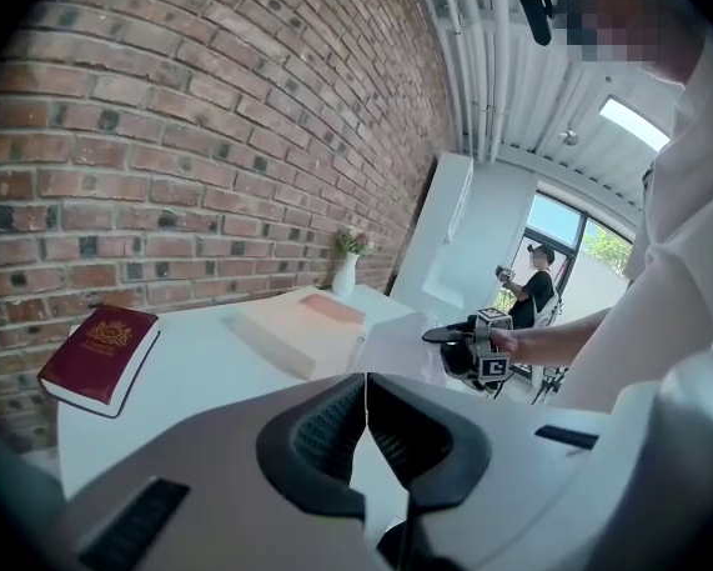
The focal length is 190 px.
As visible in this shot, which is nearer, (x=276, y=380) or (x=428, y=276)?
(x=276, y=380)

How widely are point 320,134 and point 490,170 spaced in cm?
303.4

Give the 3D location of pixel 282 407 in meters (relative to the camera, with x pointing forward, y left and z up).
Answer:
(0.070, 0.031, -0.051)

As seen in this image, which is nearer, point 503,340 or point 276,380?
point 503,340

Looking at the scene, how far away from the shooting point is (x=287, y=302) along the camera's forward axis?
1.872ft

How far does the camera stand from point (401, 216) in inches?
54.14

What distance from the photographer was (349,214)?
854 millimetres

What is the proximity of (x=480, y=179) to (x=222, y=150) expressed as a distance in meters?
3.241

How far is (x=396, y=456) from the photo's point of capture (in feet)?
0.255

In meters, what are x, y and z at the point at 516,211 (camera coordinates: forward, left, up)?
(2.150, -2.343, 1.093)

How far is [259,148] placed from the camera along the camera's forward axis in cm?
41.1

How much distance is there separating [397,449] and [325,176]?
758mm

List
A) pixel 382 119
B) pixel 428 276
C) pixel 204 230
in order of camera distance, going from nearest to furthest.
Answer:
pixel 204 230, pixel 382 119, pixel 428 276

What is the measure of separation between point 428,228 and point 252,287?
140.7cm

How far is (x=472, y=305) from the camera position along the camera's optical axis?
256.9cm

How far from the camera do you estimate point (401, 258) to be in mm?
1781

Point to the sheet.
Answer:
(397,346)

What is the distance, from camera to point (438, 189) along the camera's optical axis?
4.652ft
